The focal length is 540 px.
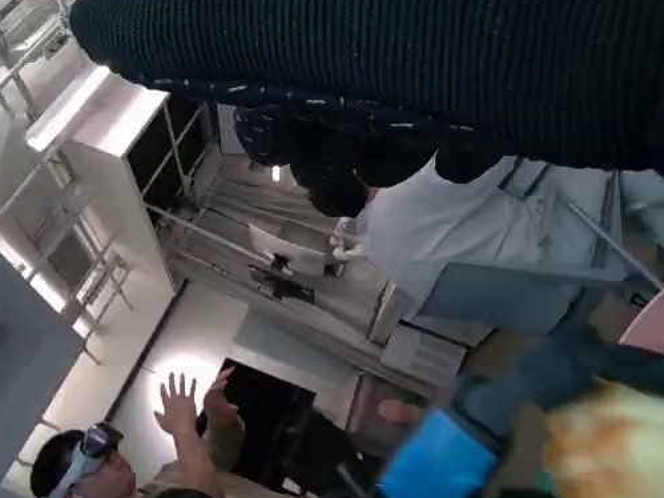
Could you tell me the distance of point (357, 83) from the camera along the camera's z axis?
106 millimetres

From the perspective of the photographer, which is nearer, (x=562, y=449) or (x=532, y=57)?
(x=532, y=57)

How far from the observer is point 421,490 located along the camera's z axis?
0.243 metres

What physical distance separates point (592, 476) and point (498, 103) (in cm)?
16.3

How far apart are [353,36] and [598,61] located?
0.044 meters

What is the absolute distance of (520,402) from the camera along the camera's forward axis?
0.726 ft

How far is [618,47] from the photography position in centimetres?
9.3

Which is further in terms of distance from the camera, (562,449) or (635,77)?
(562,449)

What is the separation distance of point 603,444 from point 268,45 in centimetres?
18.4

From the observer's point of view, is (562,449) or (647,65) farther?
(562,449)

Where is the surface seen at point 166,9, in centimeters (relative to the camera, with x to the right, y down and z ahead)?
(-3.4, -4.9, 10.7)

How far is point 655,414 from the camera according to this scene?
0.633 ft

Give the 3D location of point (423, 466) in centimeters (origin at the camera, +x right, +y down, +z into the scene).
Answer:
(4.1, 9.8, 24.4)

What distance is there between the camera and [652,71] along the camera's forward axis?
92 millimetres

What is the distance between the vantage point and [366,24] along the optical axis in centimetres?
10.2

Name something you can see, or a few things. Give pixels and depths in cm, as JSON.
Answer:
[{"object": "bun", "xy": [642, 465], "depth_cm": 19.0}, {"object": "glove", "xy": [454, 37], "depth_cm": 9.9}]

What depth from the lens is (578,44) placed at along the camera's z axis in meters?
0.094
